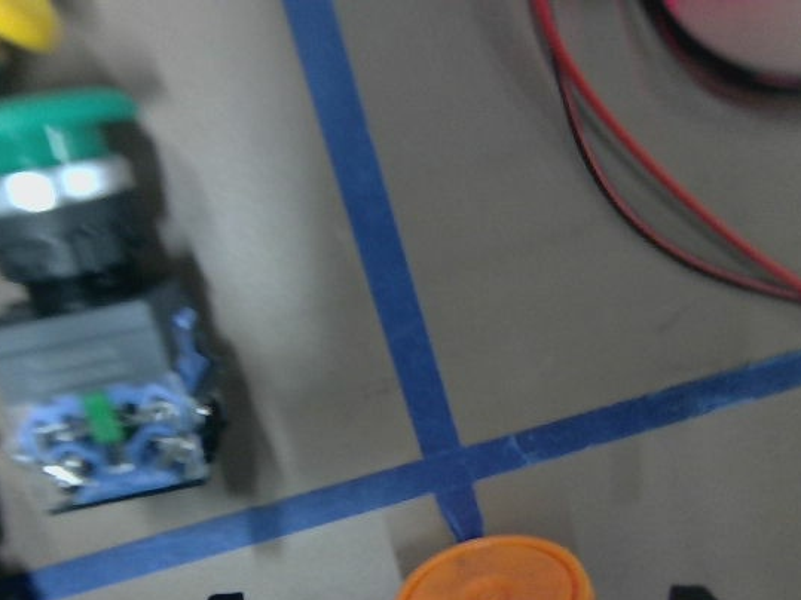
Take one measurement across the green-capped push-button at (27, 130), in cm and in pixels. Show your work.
Real span: about 1.3 cm
Edges: (21, 99), (35, 169)
Span in the image = sqrt((35 - 21)^2 + (169 - 99)^2) = 71 px
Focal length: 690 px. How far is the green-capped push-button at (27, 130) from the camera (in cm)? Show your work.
Depth = focal length * real span / span in the image = 690 * 1.3 / 71 = 12.6 cm
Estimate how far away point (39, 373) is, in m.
0.143
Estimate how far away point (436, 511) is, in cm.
18.5
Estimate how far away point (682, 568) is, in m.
0.193
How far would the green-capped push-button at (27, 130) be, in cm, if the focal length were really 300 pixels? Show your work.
Depth = focal length * real span / span in the image = 300 * 1.3 / 71 = 5.5 cm
